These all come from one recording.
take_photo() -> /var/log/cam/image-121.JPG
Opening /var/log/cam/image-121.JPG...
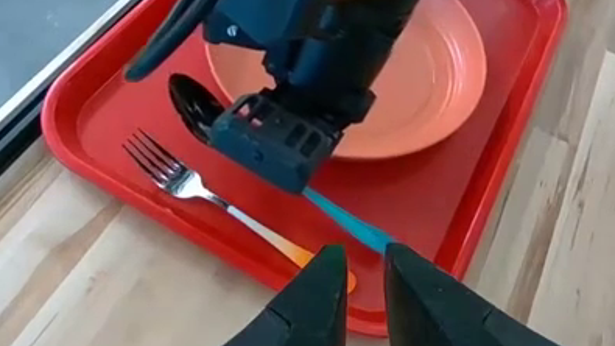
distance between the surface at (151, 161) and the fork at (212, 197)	6.1 cm
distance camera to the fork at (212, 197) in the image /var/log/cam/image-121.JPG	39.5 cm
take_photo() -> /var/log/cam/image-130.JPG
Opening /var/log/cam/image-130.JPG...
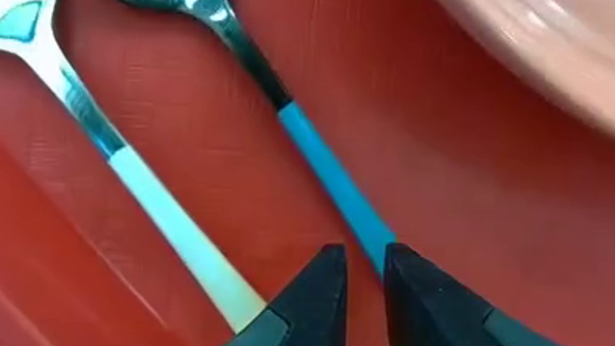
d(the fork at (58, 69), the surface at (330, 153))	6.1 cm
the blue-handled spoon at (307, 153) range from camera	11.7 cm
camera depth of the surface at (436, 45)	12.6 cm
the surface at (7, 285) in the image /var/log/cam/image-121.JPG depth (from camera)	35.6 cm
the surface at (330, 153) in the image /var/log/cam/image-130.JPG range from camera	11.8 cm
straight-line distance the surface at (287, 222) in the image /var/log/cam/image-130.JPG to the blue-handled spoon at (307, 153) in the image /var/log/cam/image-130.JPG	1.7 cm
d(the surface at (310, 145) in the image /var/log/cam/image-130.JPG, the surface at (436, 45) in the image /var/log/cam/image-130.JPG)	4.2 cm
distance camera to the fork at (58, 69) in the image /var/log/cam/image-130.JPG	10.7 cm
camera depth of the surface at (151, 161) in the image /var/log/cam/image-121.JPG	41.1 cm
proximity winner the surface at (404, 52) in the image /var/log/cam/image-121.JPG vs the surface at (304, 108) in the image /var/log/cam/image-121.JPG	the surface at (304, 108) in the image /var/log/cam/image-121.JPG
